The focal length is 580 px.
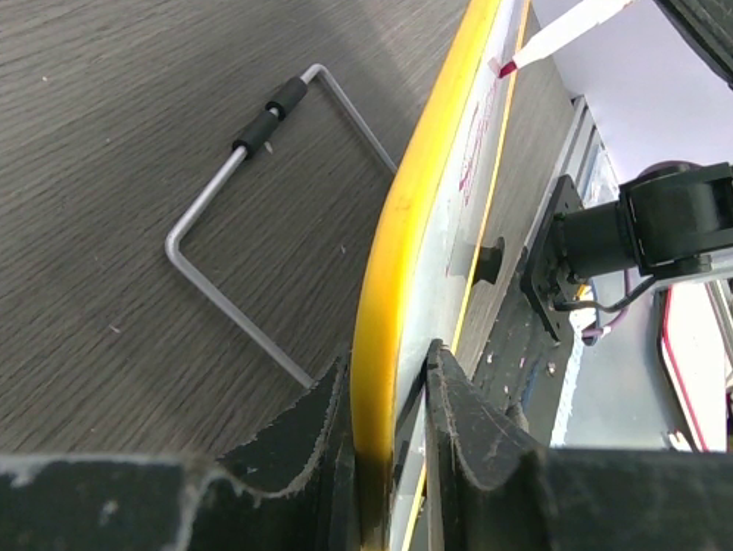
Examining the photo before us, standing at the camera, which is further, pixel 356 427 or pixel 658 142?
pixel 658 142

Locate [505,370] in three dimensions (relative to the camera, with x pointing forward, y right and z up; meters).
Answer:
(0.406, 0.100, -0.068)

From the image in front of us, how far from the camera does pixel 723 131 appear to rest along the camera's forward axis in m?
0.688

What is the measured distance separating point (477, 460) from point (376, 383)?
0.075 ft

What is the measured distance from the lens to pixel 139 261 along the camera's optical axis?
21.0cm

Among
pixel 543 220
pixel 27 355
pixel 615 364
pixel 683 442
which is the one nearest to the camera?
pixel 27 355

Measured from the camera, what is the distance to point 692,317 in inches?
35.66

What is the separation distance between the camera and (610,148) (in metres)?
0.758

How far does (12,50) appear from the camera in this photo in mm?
194

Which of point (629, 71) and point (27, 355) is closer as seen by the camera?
point (27, 355)

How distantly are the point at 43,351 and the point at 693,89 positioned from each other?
2.426 feet

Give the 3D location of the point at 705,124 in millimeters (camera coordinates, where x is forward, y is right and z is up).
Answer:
(691, 422, 188)

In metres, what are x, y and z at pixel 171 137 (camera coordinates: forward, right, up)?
(0.233, -0.076, 0.054)

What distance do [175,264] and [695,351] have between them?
882 millimetres

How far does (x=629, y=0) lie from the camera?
0.598ft

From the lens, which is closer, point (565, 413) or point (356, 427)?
point (356, 427)

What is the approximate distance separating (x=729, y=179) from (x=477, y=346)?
0.787ft

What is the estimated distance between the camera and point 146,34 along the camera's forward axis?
9.28 inches

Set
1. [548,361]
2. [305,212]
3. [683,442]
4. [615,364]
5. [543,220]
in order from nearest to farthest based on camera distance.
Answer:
[305,212], [548,361], [543,220], [615,364], [683,442]

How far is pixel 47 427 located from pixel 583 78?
0.719m

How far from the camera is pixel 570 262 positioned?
50.9cm

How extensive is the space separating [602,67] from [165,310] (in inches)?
26.18

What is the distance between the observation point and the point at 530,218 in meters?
0.510
